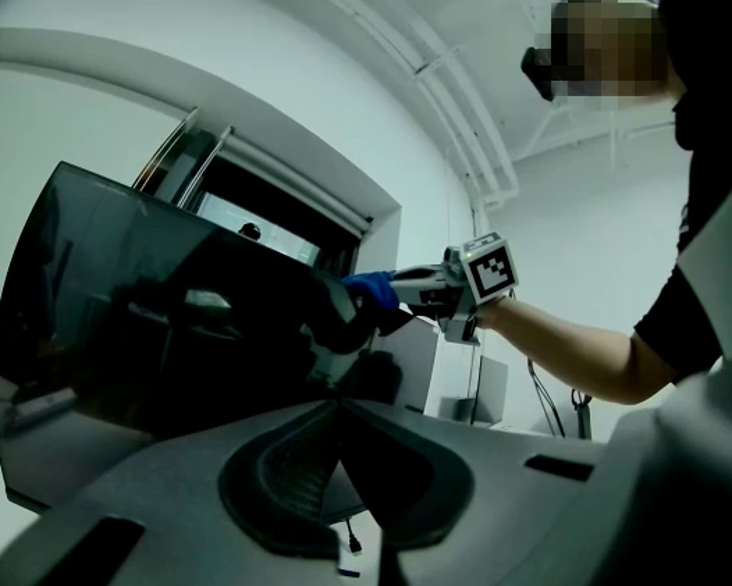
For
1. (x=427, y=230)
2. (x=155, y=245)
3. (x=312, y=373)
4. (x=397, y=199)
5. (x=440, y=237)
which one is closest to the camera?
(x=155, y=245)

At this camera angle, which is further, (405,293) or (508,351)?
(508,351)

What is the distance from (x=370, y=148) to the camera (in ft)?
2.660

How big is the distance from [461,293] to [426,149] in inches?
58.62

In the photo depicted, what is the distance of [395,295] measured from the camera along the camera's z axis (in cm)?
31.5

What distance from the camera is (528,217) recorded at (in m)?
1.775

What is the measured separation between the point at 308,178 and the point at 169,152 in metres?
0.517

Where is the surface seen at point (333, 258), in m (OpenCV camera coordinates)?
(-0.159, -0.173, 1.014)

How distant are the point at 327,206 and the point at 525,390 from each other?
6.228ft

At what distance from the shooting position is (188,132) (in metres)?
0.468

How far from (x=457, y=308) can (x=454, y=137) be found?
175.4cm

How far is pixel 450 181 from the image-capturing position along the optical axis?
61.16 inches

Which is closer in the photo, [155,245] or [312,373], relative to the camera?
[155,245]

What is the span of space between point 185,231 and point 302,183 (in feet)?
2.322

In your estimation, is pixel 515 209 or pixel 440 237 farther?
pixel 515 209

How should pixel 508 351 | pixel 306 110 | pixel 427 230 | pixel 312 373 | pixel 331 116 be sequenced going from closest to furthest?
pixel 312 373 → pixel 306 110 → pixel 331 116 → pixel 427 230 → pixel 508 351

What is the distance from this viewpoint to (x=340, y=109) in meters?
0.714

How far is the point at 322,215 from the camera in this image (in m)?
0.856

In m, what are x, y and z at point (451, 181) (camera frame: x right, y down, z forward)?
(0.714, -0.908, 1.581)

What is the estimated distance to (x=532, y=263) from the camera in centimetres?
164.9

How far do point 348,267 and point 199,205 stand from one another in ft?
2.268

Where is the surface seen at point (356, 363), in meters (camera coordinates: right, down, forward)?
(-0.011, 0.098, 0.279)

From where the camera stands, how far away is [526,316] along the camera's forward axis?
0.253 meters
